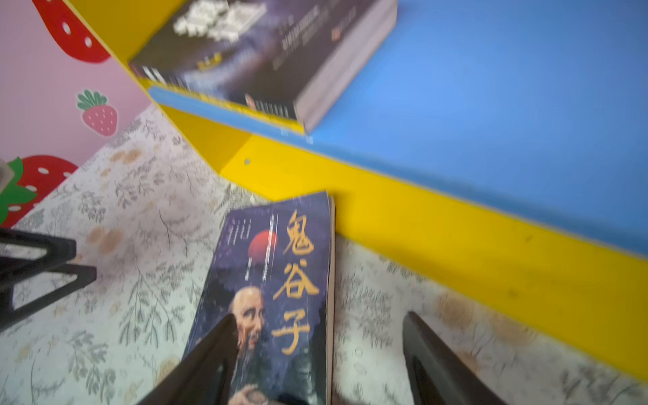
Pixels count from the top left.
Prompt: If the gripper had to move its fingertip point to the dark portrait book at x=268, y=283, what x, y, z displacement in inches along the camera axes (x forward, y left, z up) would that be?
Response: (5.6, 2.1, -1.3)

